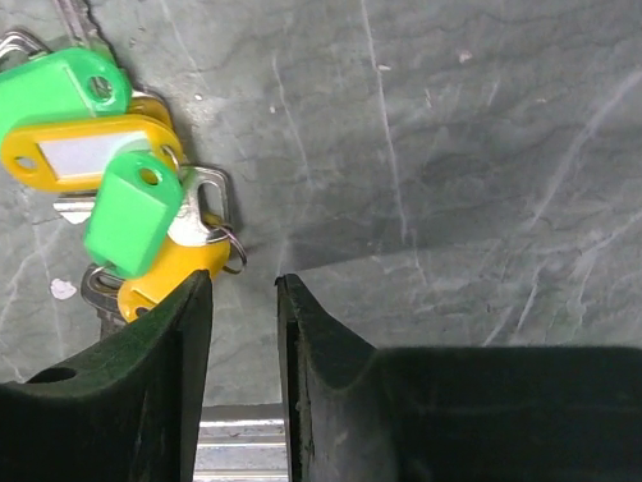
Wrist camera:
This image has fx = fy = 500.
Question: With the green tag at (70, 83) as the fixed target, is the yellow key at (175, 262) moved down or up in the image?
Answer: up

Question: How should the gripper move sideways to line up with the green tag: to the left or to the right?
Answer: left

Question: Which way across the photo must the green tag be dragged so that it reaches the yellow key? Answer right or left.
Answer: right

